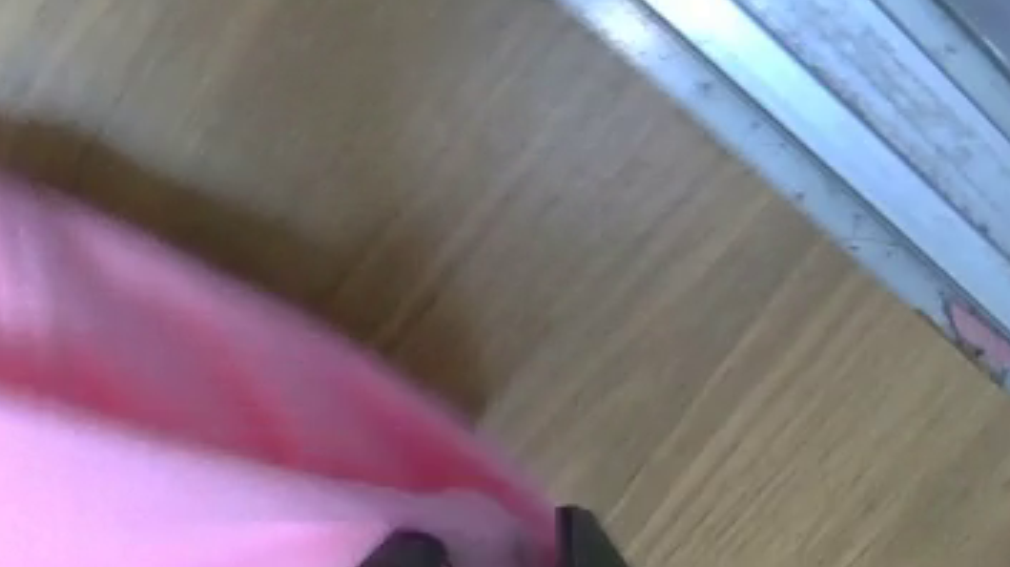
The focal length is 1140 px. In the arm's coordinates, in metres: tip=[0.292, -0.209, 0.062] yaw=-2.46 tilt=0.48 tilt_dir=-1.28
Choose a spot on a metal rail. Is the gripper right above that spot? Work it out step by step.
Metal rail: pixel (819, 98)
Spot straight below the gripper: (475, 465)
Offset right in the image ≈ 0.062 m
Offset up in the image ≈ 0.046 m
Image right, in the arm's axes = (cos(yaw), sin(yaw)) = (cos(-2.46), sin(-2.46)) = (-0.777, -0.630)
Image up, in the arm's axes = (-sin(yaw), cos(yaw)) = (0.630, -0.777)
Move = offset right × image right + offset up × image up = 0.062 × (-0.777, -0.630) + 0.046 × (0.630, -0.777) = (-0.019, -0.075) m
Target = tip + move = (0.292, -0.209) + (-0.019, -0.075) = (0.273, -0.284) m
Length of the move = √((-0.019)² + (-0.075)²) = 0.077 m
Lined up (within 0.02 m)? 0.077 ≥ 0.02, so no
